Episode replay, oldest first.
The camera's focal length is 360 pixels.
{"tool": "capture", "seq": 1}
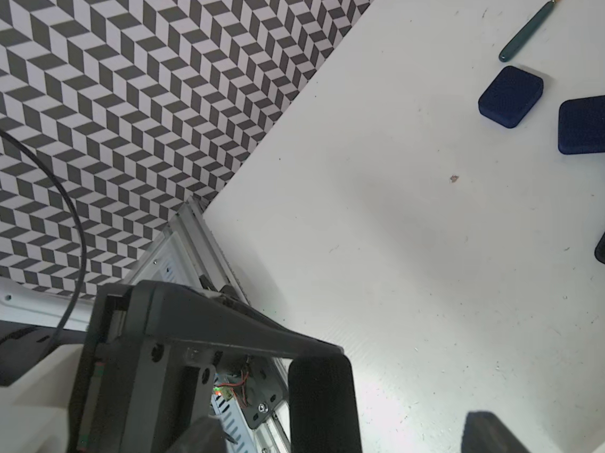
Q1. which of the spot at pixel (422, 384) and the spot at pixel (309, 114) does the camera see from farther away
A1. the spot at pixel (309, 114)

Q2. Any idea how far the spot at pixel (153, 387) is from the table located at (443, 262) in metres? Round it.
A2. approximately 0.35 metres

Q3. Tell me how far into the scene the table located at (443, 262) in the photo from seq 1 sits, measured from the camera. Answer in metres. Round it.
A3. approximately 0.41 metres

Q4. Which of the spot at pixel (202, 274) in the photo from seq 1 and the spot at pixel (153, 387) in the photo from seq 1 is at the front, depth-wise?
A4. the spot at pixel (153, 387) in the photo from seq 1

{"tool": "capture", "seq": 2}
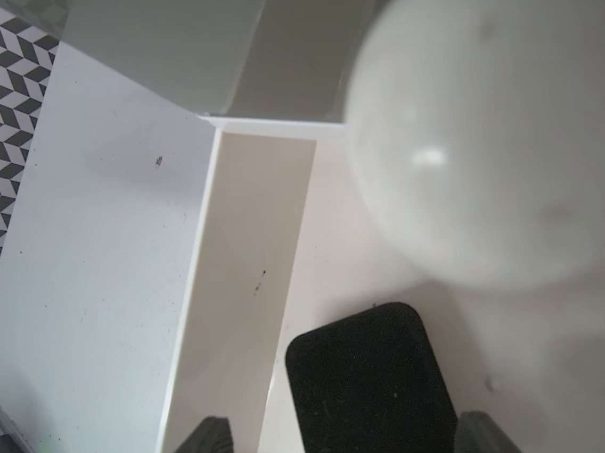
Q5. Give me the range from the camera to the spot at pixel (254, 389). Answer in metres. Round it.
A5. approximately 0.16 metres

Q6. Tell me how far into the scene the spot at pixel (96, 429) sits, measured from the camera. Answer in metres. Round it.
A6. approximately 0.35 metres

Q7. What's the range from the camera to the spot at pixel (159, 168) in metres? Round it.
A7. approximately 0.36 metres

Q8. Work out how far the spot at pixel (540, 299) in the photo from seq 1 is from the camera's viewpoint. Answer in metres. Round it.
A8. approximately 0.35 metres

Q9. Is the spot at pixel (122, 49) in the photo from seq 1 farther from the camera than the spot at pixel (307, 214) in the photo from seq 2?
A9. yes

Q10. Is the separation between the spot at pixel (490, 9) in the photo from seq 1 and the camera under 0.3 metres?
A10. no

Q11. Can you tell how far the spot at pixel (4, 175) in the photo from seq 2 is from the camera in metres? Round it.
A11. approximately 0.55 metres

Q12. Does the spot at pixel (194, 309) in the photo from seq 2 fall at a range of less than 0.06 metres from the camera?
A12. no

